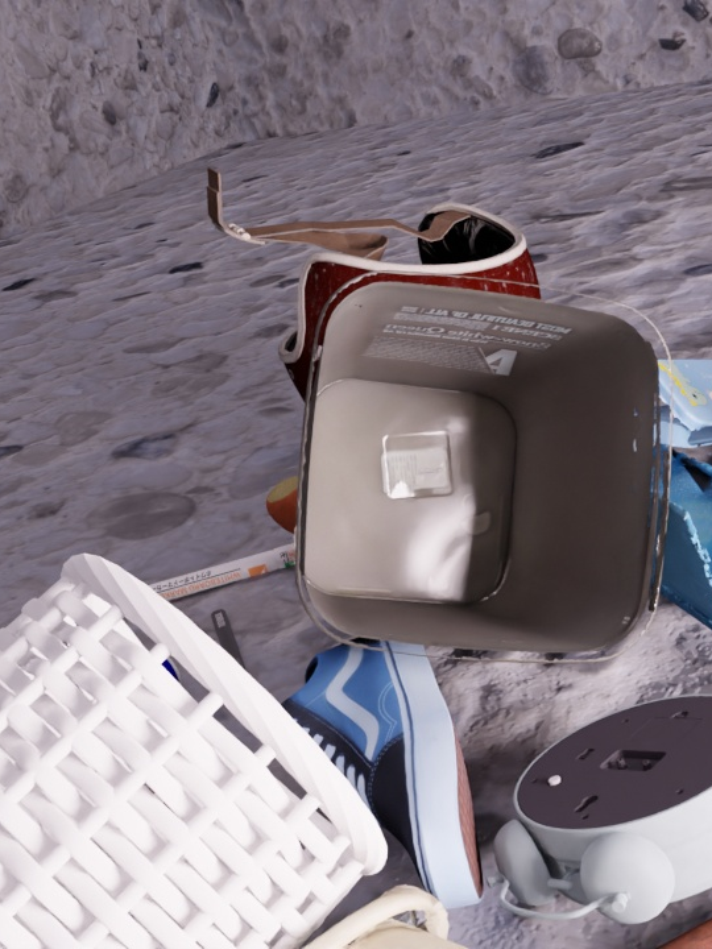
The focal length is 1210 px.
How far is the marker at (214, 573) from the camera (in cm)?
94.7
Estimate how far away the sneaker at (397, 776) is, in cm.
63.4
